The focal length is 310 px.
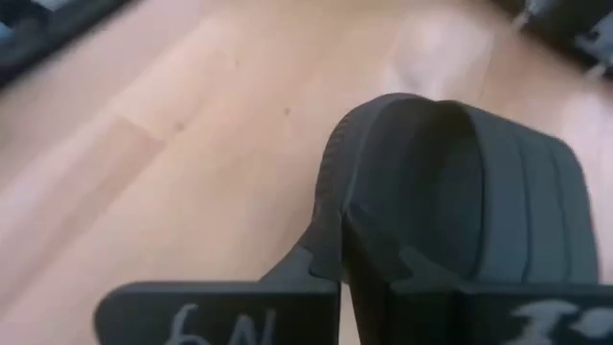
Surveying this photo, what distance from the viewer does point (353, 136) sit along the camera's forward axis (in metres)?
0.129

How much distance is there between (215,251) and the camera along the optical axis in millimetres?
174

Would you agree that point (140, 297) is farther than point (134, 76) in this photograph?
No

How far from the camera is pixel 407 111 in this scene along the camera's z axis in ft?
0.464

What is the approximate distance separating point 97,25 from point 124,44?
0.023 m

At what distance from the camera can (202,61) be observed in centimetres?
21.8

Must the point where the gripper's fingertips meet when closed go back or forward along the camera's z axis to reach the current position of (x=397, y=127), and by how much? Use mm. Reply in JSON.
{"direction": "forward", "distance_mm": 29}

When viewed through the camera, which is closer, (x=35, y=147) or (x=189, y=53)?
(x=35, y=147)

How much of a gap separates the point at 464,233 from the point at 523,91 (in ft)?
0.873

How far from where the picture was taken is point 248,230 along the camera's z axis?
18.4cm

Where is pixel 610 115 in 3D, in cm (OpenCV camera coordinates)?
(33.6, -6.0, 33.7)

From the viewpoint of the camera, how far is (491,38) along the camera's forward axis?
329 millimetres

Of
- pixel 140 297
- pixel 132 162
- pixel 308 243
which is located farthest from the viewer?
pixel 132 162

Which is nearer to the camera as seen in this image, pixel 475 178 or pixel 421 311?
pixel 421 311

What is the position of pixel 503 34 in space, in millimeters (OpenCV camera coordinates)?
(218, -150, 339)

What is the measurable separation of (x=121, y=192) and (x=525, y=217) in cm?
20.0

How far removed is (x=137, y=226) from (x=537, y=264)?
0.625 ft

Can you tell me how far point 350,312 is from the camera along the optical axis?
0.182m

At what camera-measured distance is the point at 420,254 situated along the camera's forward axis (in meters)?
0.069

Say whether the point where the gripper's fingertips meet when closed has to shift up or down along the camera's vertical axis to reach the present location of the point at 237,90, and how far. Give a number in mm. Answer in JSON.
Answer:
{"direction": "up", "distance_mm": 75}

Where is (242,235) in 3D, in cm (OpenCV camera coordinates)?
(-3.7, 3.8, 18.2)

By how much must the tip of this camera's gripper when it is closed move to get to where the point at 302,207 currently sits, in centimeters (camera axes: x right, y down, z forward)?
(-1.3, 0.5, 8.9)

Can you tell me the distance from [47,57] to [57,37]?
0.055ft

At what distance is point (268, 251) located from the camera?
182mm

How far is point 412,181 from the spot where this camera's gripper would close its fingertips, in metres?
0.045

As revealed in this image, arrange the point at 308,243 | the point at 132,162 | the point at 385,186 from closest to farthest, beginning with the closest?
the point at 308,243, the point at 385,186, the point at 132,162

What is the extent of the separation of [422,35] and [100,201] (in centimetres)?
30.0
